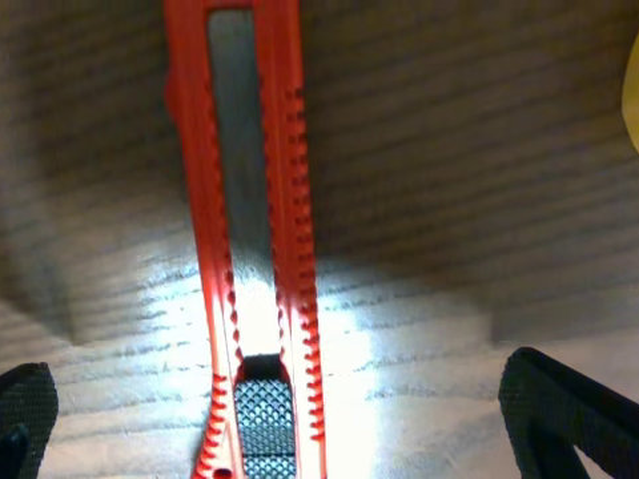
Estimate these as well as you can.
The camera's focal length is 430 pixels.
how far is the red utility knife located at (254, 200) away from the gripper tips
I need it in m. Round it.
0.04 metres
